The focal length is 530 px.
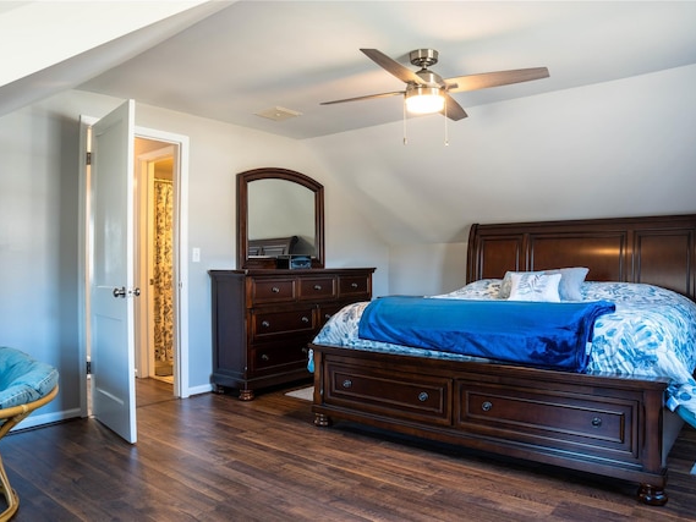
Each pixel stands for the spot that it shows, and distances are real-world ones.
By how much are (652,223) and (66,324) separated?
4.69m

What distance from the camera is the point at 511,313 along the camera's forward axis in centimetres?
284

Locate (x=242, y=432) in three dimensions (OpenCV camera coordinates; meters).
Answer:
(-0.68, 1.11, 3.42)

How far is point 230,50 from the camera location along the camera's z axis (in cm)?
307

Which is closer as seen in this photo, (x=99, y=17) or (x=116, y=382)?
(x=99, y=17)

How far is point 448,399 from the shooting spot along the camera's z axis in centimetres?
299

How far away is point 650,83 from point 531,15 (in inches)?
55.9

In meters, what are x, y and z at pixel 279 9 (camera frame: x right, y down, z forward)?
(-0.33, -1.22, 2.56)

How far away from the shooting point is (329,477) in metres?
2.68

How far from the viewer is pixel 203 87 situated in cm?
371

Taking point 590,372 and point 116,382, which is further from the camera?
point 116,382

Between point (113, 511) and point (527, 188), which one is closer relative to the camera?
point (113, 511)

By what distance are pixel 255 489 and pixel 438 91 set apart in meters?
2.31

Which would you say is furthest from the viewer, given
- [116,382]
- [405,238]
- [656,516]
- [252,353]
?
[405,238]

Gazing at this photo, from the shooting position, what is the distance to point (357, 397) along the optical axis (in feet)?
11.0

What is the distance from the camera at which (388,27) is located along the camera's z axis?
2777 millimetres

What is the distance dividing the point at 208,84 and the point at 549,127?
8.54 feet

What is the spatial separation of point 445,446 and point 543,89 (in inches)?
101

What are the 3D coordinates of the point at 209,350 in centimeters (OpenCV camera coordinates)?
(-119, 77, 455)

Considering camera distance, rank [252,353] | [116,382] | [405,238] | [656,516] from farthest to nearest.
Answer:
[405,238] → [252,353] → [116,382] → [656,516]

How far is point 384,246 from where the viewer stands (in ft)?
21.1

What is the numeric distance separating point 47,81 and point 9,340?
6.40 feet

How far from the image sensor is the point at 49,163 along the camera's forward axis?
359 centimetres
